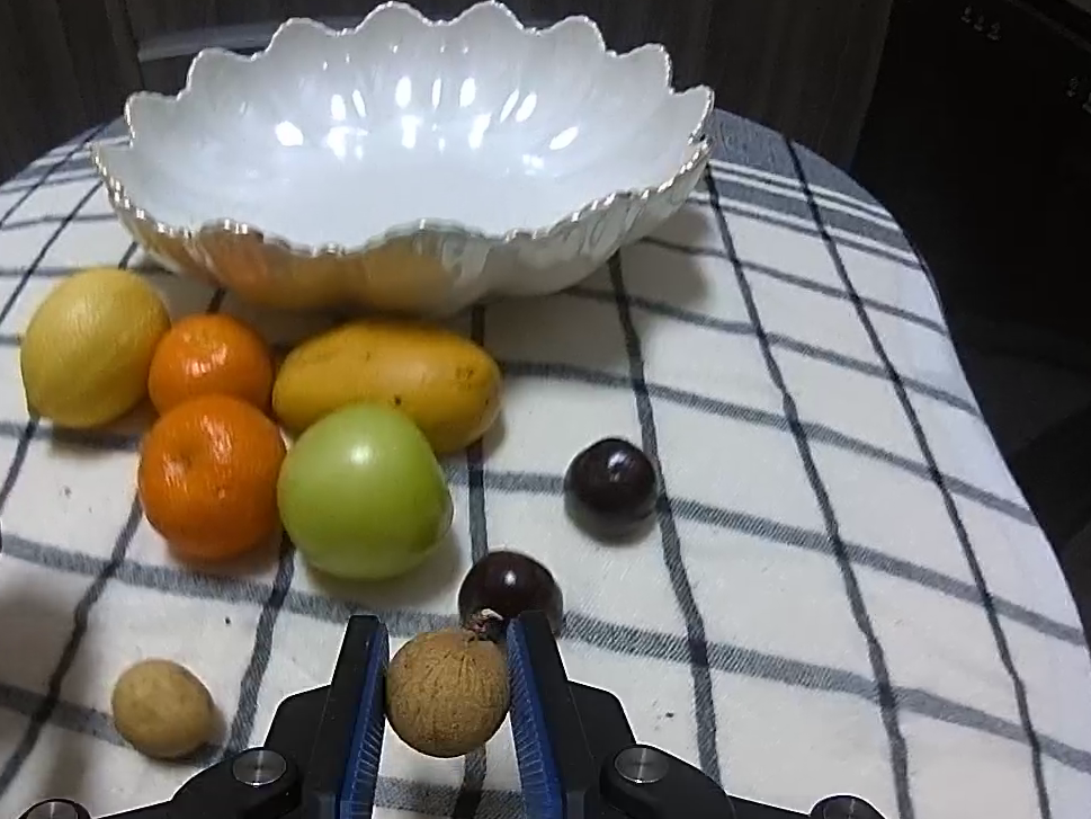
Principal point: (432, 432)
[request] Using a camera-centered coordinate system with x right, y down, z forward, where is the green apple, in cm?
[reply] -2.1, 0.9, 17.5
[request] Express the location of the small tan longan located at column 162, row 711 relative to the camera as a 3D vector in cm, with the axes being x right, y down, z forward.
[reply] -7.0, 6.4, 15.4
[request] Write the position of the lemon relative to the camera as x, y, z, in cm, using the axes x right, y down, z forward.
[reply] -12.0, -4.4, 21.8
